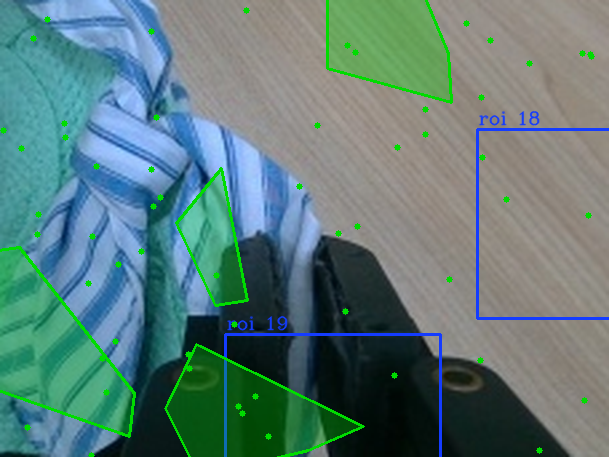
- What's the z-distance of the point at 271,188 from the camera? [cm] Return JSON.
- {"answer_cm": 9.2}
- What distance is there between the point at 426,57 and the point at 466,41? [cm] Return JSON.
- {"answer_cm": 1.5}
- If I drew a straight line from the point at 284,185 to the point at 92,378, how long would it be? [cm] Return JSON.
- {"answer_cm": 4.6}
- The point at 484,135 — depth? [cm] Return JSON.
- {"answer_cm": 18.3}
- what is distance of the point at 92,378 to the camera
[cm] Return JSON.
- {"answer_cm": 9.4}
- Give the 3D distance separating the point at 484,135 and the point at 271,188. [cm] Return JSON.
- {"answer_cm": 11.1}
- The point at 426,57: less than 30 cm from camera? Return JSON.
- {"answer": true}
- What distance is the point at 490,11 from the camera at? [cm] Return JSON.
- {"answer_cm": 19.8}
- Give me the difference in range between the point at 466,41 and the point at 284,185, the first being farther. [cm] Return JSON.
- {"answer_cm": 10.1}
